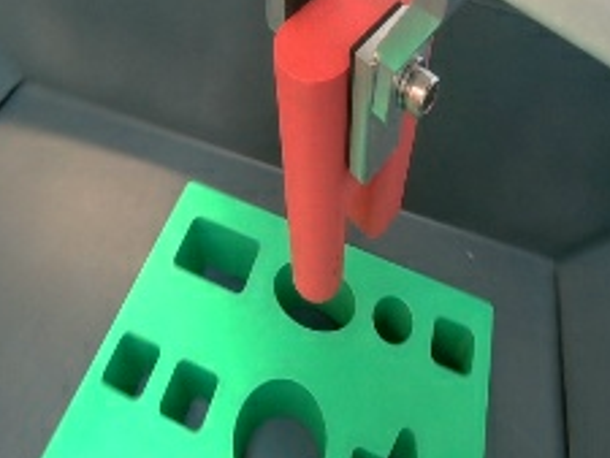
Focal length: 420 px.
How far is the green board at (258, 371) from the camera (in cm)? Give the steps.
Real span: about 24.3 cm
Edges: (90, 371), (489, 371)
Span in the image = 489 - 90 = 399 px
Distance from the camera = focal length * real span / span in the image = 420 * 24.3 / 399 = 25.6 cm
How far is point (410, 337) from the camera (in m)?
0.272
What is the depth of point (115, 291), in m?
0.330
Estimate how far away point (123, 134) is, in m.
0.410
